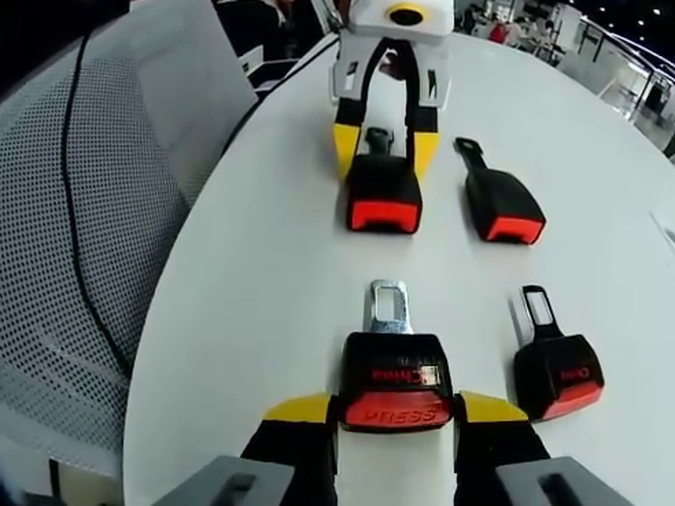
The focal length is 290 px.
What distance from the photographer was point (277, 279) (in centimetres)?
18.7

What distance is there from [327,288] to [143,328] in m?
0.14

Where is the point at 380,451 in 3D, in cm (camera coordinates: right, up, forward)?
(1.8, -9.8, 11.9)

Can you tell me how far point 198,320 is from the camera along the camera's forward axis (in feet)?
0.55

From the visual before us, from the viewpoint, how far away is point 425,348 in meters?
0.12

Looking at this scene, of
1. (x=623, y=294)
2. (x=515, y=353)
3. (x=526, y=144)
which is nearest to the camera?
(x=515, y=353)

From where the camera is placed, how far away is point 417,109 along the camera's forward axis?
0.21 meters

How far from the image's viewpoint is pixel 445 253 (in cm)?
20.3

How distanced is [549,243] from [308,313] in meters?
0.22

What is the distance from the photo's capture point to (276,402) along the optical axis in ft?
0.45

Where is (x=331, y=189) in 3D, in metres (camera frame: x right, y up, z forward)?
(-0.006, 0.054, 0.246)

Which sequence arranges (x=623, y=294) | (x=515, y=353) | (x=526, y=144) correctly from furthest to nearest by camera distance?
(x=526, y=144), (x=623, y=294), (x=515, y=353)

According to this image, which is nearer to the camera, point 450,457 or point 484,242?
point 450,457

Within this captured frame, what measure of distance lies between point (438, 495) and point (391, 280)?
13.3cm

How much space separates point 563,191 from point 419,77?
0.728ft

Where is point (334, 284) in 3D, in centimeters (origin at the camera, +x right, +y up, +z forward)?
(-0.2, -2.0, 18.5)

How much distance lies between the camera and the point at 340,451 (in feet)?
0.39

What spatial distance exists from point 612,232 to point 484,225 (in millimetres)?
215

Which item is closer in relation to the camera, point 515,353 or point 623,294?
point 515,353

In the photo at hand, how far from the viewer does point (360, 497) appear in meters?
0.10

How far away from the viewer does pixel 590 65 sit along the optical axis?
83.2cm

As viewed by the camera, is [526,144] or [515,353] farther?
[526,144]

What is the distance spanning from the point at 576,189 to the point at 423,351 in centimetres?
32.3
